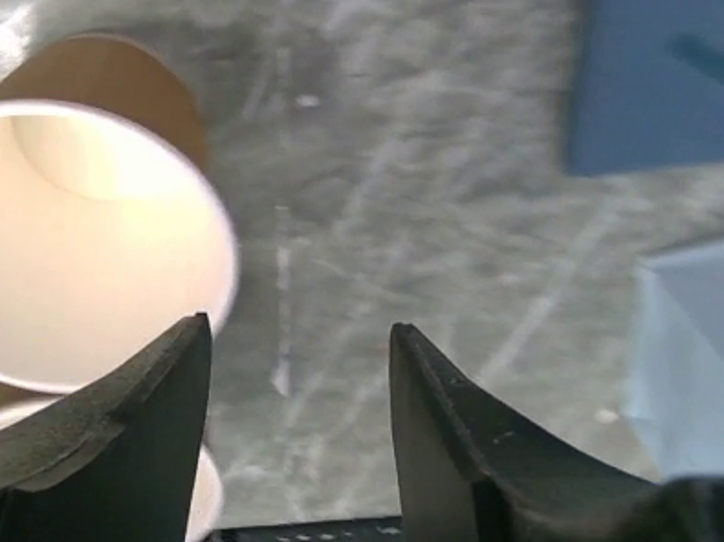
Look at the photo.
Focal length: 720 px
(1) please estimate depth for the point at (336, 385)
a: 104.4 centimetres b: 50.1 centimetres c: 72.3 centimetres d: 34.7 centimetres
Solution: d
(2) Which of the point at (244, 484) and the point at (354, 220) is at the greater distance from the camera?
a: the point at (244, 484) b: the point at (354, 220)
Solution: a
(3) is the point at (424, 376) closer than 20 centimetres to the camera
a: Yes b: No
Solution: a
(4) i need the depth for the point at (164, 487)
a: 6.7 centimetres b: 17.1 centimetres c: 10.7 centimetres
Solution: c
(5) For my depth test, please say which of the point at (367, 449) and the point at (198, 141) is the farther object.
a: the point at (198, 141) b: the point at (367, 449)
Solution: b
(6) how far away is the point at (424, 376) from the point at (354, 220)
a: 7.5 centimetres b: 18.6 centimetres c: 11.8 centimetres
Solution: b
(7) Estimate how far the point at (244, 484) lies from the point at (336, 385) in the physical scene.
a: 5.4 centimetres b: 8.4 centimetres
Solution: b
